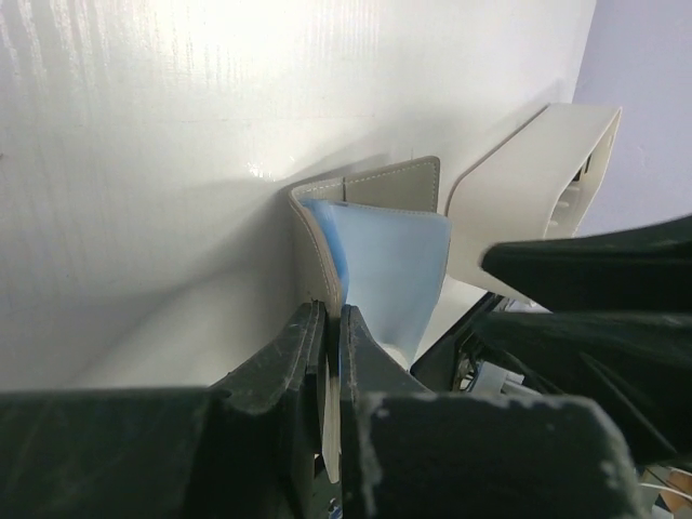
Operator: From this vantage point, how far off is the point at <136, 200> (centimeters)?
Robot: 13.3 centimeters
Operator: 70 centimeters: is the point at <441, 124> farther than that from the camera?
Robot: no
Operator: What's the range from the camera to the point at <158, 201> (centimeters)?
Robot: 14.0 centimeters
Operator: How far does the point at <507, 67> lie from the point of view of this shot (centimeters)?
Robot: 37.2 centimeters
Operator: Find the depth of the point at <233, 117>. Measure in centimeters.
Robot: 15.4 centimeters
